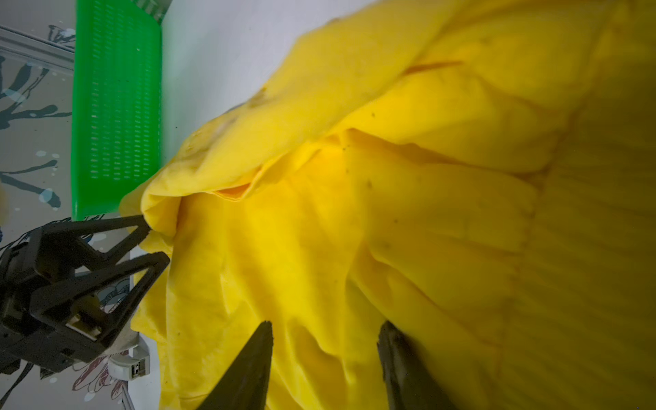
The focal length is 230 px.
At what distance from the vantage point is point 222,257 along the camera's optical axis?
0.187m

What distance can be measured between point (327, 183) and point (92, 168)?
37.6 cm

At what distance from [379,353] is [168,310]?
205mm

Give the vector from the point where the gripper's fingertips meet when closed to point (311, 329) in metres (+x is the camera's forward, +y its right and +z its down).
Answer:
(0.033, -0.007, 0.016)

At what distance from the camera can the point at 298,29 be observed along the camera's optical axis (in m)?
0.160

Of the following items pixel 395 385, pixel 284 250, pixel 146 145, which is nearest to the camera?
pixel 395 385

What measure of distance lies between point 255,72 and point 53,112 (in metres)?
0.666

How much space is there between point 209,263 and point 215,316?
0.042m

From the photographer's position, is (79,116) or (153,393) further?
(153,393)

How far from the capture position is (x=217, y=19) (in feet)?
0.828

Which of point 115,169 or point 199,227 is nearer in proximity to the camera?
point 199,227

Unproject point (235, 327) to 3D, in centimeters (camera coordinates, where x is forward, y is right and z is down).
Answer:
(18.0, -7.2, 9.2)

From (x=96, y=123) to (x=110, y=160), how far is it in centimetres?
4.9

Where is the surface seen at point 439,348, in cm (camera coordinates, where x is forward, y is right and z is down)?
(8.0, 3.9, 4.8)

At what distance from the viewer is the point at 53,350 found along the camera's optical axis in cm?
17.2

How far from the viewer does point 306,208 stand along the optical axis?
135 mm

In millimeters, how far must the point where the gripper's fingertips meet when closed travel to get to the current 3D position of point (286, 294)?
53

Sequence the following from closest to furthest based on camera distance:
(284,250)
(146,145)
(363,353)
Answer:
1. (363,353)
2. (284,250)
3. (146,145)

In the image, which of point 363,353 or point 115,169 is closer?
point 363,353

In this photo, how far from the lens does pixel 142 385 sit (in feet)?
1.479

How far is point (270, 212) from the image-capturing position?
15.3cm

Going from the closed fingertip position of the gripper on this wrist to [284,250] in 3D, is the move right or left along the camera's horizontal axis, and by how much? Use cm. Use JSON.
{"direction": "left", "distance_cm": 2.5}

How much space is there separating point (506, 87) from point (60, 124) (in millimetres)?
834

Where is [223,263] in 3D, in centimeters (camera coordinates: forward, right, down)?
(18.5, -8.3, 4.6)

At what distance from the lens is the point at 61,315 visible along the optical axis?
0.164 m

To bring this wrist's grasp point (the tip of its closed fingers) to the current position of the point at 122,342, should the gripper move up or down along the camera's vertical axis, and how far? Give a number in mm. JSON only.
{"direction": "down", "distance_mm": 214}

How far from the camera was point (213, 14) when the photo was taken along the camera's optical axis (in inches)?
10.16
